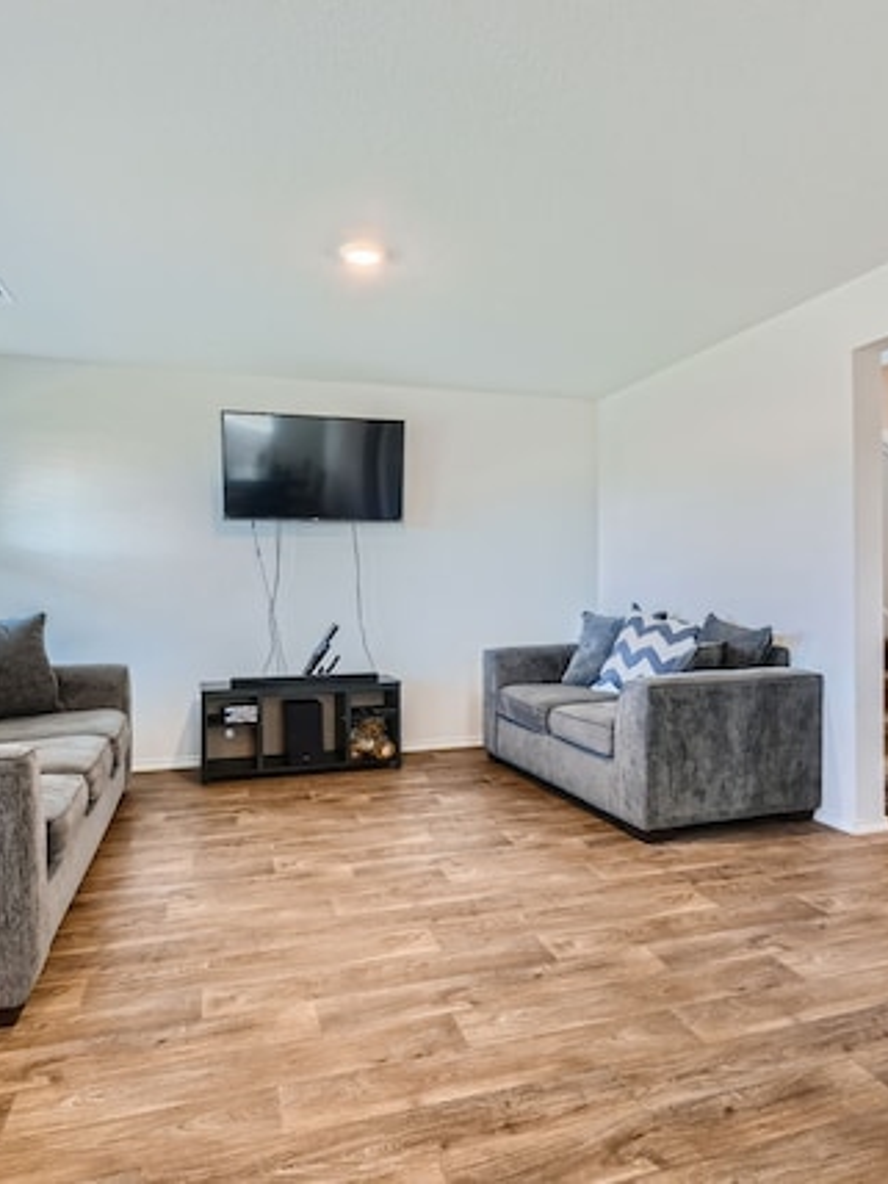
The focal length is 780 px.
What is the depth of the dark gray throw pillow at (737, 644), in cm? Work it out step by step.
Endpoints: (699, 632), (773, 649)
Actual size ~ 34.6 cm
Apparent size = sqrt((773 - 699)**2 + (649 - 632)**2) = 76 px
Depth = focal length * actual size / apparent size = 780 * 34.6 / 76 = 355.1 cm
